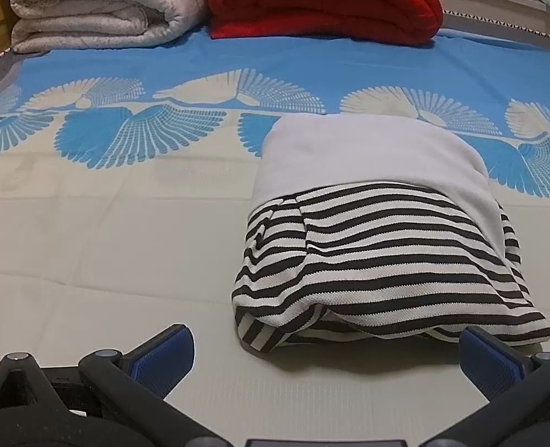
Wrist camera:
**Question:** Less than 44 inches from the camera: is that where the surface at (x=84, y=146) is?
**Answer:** Yes

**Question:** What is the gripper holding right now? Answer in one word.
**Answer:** Nothing

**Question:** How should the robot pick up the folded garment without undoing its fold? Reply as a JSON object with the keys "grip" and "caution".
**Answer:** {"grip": "close the fingers gently around the whole folded bundle, catching all its layers", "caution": "lift slowly and keep it level so the loose layers do not slip open"}

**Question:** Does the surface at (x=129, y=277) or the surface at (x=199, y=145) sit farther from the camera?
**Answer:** surface at (x=199, y=145)

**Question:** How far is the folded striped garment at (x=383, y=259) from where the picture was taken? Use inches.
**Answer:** 11.1

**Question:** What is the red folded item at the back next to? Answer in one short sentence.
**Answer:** It is next to a pale grey or white folded item, which is on its left.

